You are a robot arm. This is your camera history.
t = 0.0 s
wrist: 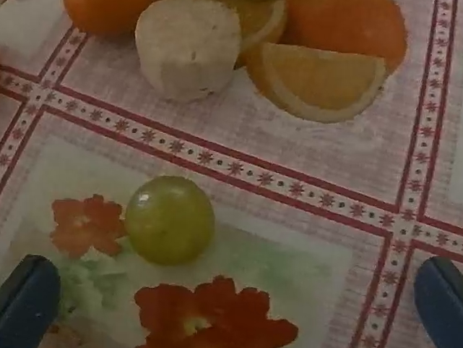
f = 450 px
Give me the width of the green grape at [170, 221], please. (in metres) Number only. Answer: 0.022
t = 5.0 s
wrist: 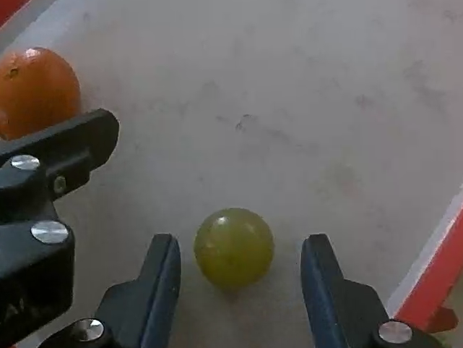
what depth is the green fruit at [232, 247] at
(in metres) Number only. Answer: 0.117
